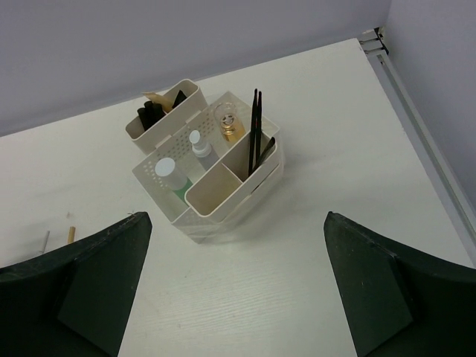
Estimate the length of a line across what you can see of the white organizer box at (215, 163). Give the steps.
Physical size ≈ 18.1 cm
Edge pixels: (173, 110), (251, 208)
Apparent size = √((251 − 173)² + (208 − 110)²) = 125 px
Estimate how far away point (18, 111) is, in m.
0.685
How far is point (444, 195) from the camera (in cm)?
42.9
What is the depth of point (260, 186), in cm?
38.7
